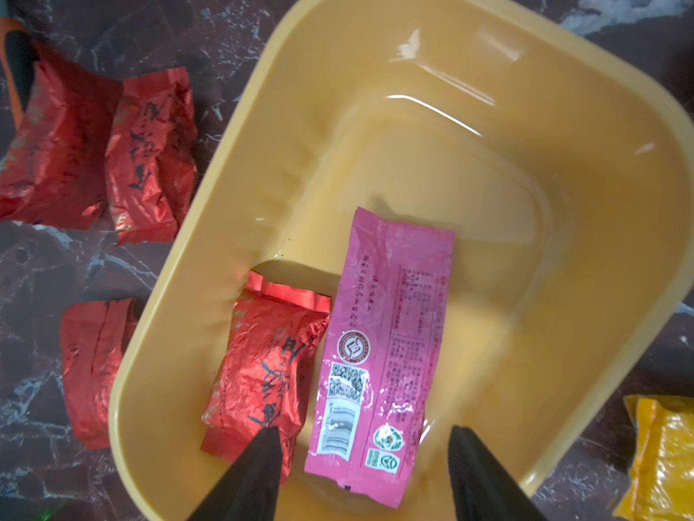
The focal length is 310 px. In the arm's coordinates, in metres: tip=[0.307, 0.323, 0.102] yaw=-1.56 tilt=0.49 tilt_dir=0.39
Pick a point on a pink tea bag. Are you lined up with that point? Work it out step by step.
Pink tea bag: pixel (381, 350)
Spot straight below the gripper: (383, 384)
Gap right in the picture ≈ -0.002 m
Gap up in the picture ≈ 0.014 m
Picture right, in the arm's axes = (cos(yaw), sin(yaw)) = (cos(-1.56), sin(-1.56)) = (0.011, -1.000)
Picture up, in the arm's axes = (-sin(yaw), cos(yaw)) = (1.000, 0.011)
Move = gap right × picture right + gap up × picture up = -0.002 × (0.011, -1.000) + 0.014 × (1.000, 0.011) = (0.014, 0.002) m
Goal = tip + move = (0.307, 0.323) + (0.014, 0.002) = (0.321, 0.325) m
Length of the move = √(0.014² + 0.002²) = 0.014 m
Lined up (within 0.02 m)? 0.014 < 0.02, so yes
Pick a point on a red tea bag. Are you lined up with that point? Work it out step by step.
Red tea bag: pixel (154, 133)
Spot straight below the gripper: (383, 384)
Gap right in the picture ≈ -0.126 m
Gap up in the picture ≈ 0.117 m
Picture right, in the arm's axes = (cos(yaw), sin(yaw)) = (cos(-1.56), sin(-1.56)) = (0.011, -1.000)
Picture up, in the arm's axes = (-sin(yaw), cos(yaw)) = (1.000, 0.011)
Move = gap right × picture right + gap up × picture up = -0.126 × (0.011, -1.000) + 0.117 × (1.000, 0.011) = (0.116, 0.127) m
Goal = tip + move = (0.307, 0.323) + (0.116, 0.127) = (0.423, 0.450) m
Length of the move = √(0.116² + 0.127²) = 0.172 m
Lined up (within 0.02 m)? 0.172 ≥ 0.02, so no
